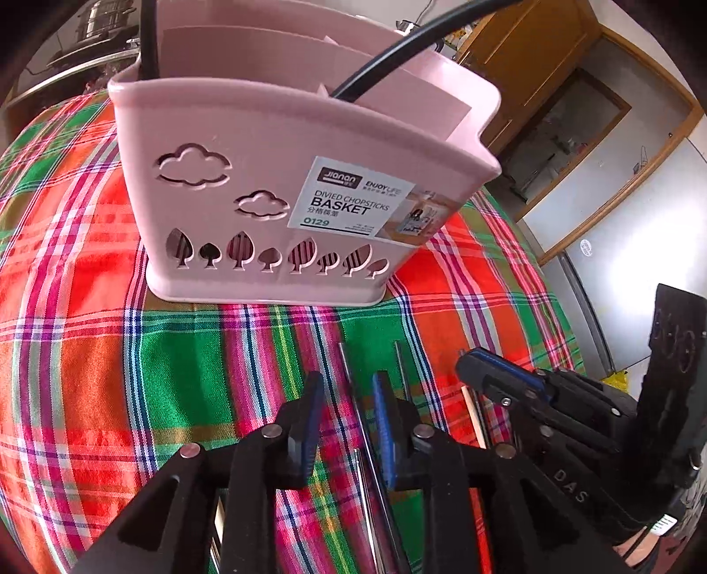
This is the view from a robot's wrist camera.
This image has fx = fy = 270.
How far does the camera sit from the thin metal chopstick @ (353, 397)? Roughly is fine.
Around 5 in.
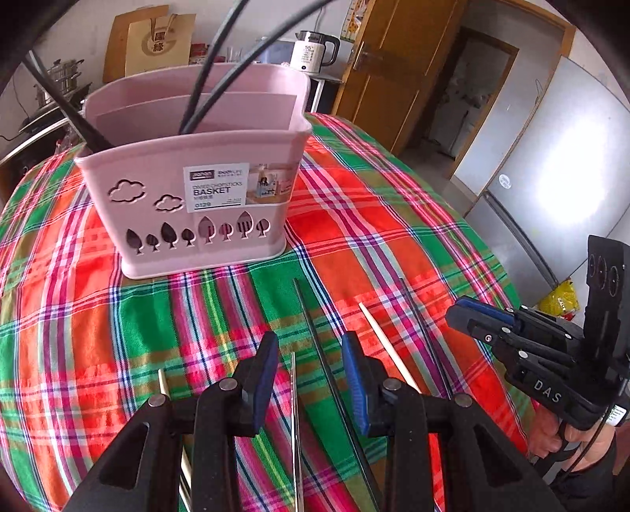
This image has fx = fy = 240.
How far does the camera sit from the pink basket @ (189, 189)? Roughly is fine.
Around 5 in.
